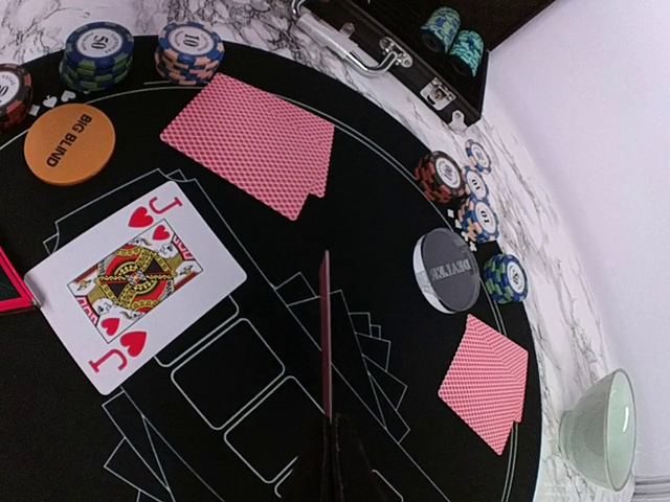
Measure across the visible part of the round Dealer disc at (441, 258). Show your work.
Actual size ~ 5.9 cm
Edges: (432, 230), (460, 311)
Apparent size = sqrt((460 - 432)**2 + (311 - 230)**2) = 86 px
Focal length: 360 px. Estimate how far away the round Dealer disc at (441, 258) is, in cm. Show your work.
Depth = focal length * actual size / apparent size = 360 * 5.9 / 86 = 24.7 cm
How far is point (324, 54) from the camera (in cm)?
27.2
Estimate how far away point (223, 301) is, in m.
0.162
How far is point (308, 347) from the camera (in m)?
0.176
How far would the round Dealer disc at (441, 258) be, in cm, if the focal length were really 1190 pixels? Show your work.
Depth = focal length * actual size / apparent size = 1190 * 5.9 / 86 = 81.6 cm
